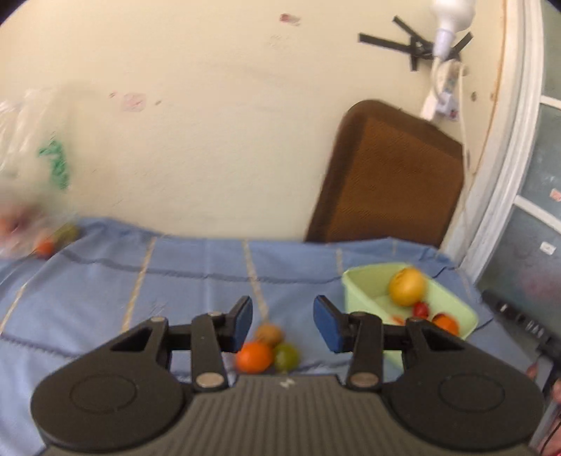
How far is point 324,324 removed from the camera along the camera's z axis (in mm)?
120

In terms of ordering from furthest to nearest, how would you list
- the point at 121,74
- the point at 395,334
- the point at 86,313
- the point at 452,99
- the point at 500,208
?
1. the point at 500,208
2. the point at 452,99
3. the point at 121,74
4. the point at 86,313
5. the point at 395,334

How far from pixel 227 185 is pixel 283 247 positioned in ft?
0.455

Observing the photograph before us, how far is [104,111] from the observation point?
10.91 inches

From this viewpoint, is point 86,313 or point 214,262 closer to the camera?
point 86,313

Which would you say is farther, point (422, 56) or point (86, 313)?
point (422, 56)

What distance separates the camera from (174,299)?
0.279 metres

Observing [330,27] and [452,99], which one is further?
[452,99]

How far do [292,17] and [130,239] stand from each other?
424 millimetres

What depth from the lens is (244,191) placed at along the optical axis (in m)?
0.408

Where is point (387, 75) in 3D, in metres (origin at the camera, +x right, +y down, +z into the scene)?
(0.175, -0.288, 0.364)

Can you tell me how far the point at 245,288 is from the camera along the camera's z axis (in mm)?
339

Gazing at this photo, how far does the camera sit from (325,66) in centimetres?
33.6

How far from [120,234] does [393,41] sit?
56.7 centimetres

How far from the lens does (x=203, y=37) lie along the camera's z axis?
0.883 ft

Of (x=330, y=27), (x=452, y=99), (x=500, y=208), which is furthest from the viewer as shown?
(x=500, y=208)

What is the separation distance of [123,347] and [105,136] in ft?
1.202

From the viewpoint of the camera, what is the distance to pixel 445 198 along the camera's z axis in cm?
51.3

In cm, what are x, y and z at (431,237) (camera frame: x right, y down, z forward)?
(34.8, -0.9, 56.2)

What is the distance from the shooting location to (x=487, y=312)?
413 millimetres

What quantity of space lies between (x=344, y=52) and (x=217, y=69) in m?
0.201

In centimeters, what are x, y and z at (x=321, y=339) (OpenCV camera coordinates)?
(3.8, 11.1, 27.8)

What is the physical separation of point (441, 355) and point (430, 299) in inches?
14.17
